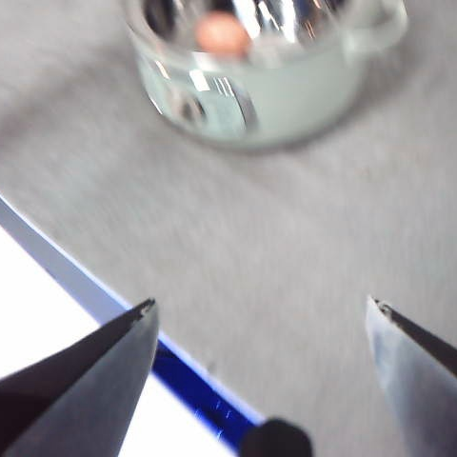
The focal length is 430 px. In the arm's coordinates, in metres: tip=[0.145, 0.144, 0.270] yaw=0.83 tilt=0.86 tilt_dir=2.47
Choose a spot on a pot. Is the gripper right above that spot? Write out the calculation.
Pot: pixel (264, 95)
Going straight down, the gripper lands at: (293, 409)
Offset right in the image ≈ -0.019 m
Offset up in the image ≈ 0.244 m
Image right, in the arm's axes = (cos(yaw), sin(yaw)) = (cos(0.83), sin(0.83)) = (0.675, 0.738)
Image up, in the arm's axes = (-sin(yaw), cos(yaw)) = (-0.738, 0.675)
Move = offset right × image right + offset up × image up = -0.019 × (0.675, 0.738) + 0.244 × (-0.738, 0.675) = (-0.193, 0.151) m
Goal = tip + move = (0.145, 0.144) + (-0.193, 0.151) = (-0.048, 0.295) m
Distance to move = √((-0.193)² + 0.151²) = 0.245 m
Lined up (within 0.02 m)? 0.245 ≥ 0.02, so no
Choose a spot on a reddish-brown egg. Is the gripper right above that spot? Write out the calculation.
Reddish-brown egg: pixel (223, 33)
Going straight down, the gripper lands at: (293, 409)
Offset right in the image ≈ -0.062 m
Offset up in the image ≈ 0.345 m
Image right, in the arm's axes = (cos(yaw), sin(yaw)) = (cos(0.83), sin(0.83)) = (0.675, 0.738)
Image up, in the arm's axes = (-sin(yaw), cos(yaw)) = (-0.738, 0.675)
Move = offset right × image right + offset up × image up = -0.062 × (0.675, 0.738) + 0.345 × (-0.738, 0.675) = (-0.296, 0.187) m
Goal = tip + move = (0.145, 0.144) + (-0.296, 0.187) = (-0.151, 0.331) m
Distance to move = √((-0.296)² + 0.187²) = 0.350 m
Lined up (within 0.02 m)? 0.350 ≥ 0.02, so no
